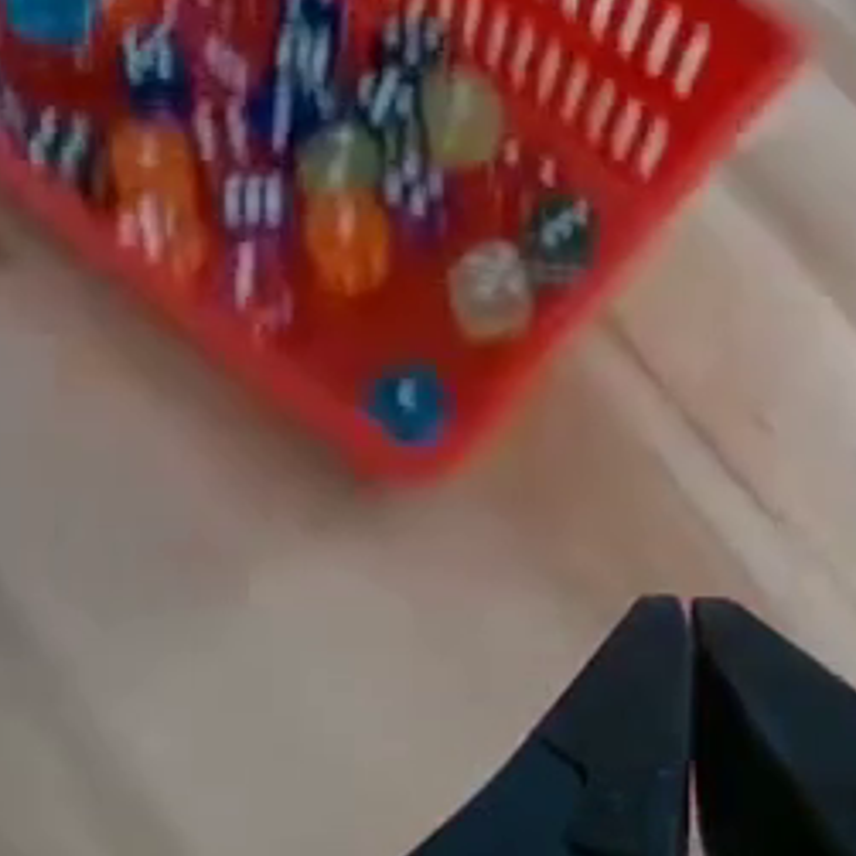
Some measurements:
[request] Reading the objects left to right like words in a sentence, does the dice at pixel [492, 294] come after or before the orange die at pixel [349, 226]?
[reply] after
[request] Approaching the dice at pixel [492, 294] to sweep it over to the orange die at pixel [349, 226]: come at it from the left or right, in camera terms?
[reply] right
